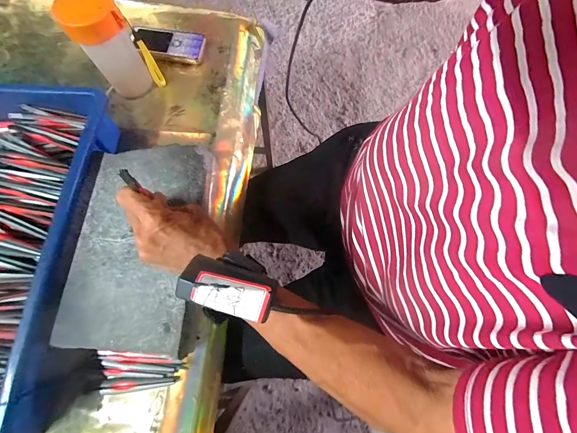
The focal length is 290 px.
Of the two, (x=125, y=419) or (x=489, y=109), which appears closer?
(x=489, y=109)

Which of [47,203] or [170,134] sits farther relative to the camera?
[170,134]

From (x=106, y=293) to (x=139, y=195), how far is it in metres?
0.138

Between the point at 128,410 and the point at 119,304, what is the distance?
0.122 m

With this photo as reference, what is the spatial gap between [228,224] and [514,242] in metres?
0.338

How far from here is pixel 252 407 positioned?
30.32 inches

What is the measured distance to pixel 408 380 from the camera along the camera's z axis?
20.4 centimetres

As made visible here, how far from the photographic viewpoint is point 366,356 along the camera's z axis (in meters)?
0.218

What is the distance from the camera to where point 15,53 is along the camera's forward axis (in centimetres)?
48.5

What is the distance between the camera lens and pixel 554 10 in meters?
0.145

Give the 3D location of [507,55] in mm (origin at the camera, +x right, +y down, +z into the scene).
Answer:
(125, -92, 165)

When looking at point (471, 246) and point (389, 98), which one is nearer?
point (471, 246)

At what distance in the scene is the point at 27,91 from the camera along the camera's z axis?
0.379 m

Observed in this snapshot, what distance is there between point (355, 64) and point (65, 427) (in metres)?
1.292

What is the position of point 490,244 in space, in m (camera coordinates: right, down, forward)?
(0.119, 0.016, 0.170)

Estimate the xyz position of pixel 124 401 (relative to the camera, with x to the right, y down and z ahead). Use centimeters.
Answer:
(-18.3, 20.6, 32.3)

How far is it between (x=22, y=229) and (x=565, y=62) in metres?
0.489

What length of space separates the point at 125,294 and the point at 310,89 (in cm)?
105.5

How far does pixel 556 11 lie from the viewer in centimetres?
14.4

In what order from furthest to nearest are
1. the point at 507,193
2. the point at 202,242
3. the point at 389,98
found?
1. the point at 389,98
2. the point at 202,242
3. the point at 507,193

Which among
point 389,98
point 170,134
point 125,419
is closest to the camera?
point 125,419

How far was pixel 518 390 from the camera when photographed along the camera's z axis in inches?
6.06

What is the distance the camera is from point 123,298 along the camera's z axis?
1.012 feet
